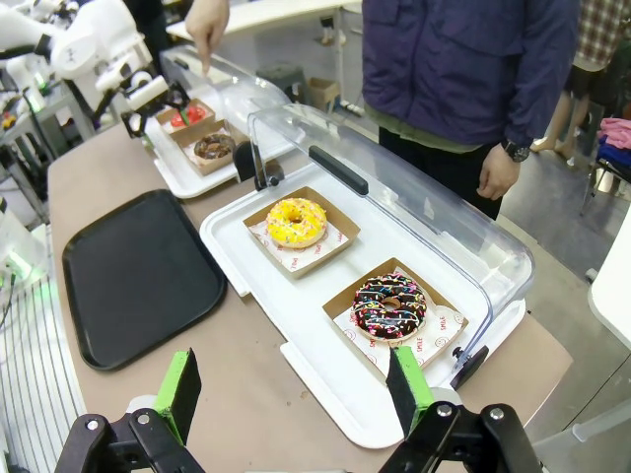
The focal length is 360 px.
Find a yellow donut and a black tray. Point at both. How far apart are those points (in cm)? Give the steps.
Yellow donut: at (297, 221), depth ≈ 58.5 cm
Black tray: at (143, 278), depth ≈ 58.7 cm
Gap across the image ≈ 28.9 cm
Depth gap = 58.7 − 58.5 = 0.2 cm
Total distance = √(gap across the image² + depth gap²) = √(28.9² + 0.2²) = 28.9 cm
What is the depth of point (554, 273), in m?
1.34
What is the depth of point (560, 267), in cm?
135.1
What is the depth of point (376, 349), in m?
0.43
